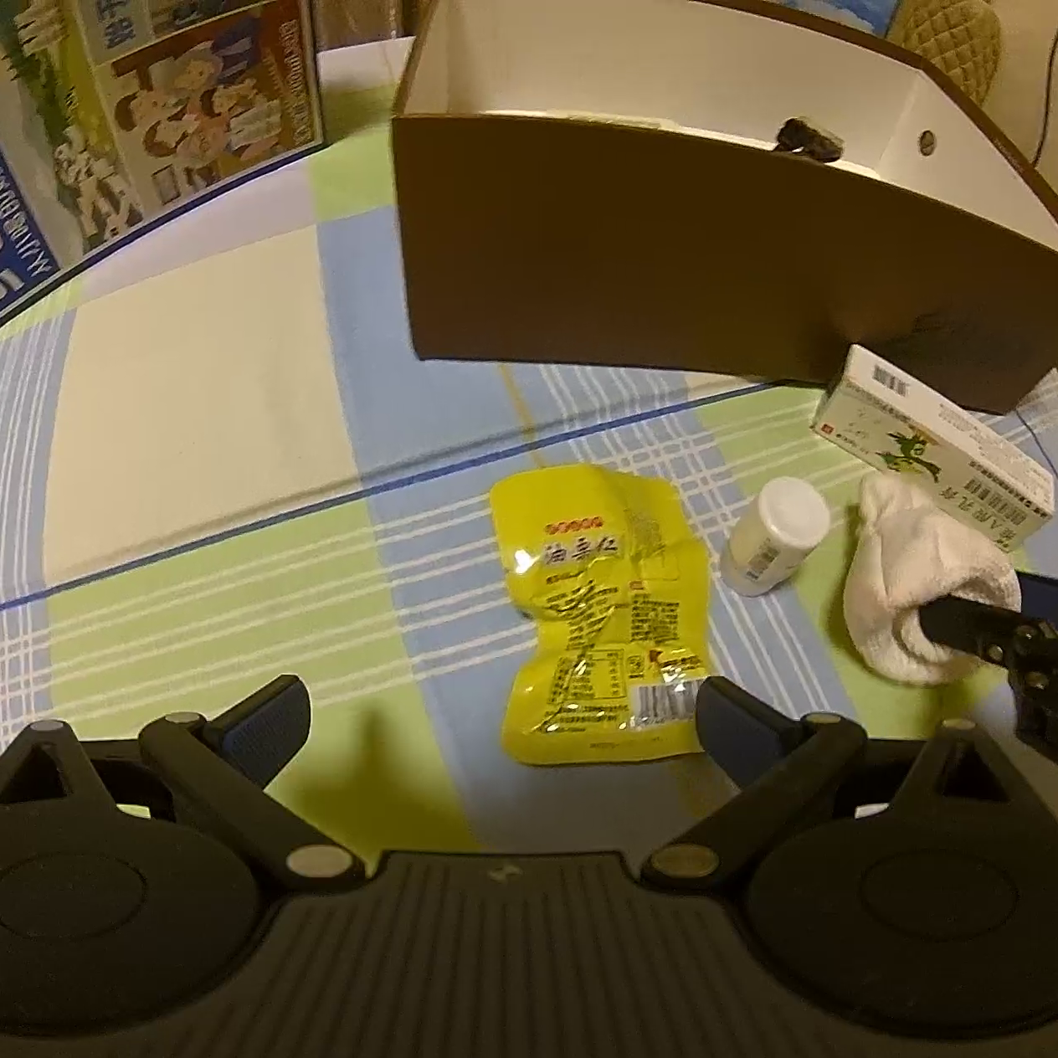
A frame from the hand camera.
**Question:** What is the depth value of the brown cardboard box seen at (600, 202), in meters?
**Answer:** 0.185 meters

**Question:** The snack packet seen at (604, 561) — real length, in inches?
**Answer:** 4.0 inches

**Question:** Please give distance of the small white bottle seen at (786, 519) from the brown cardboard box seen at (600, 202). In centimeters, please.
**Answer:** 12.0 centimeters

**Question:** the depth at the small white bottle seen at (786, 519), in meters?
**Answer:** 0.187 meters

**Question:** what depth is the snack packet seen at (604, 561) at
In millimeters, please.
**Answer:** 208 millimeters

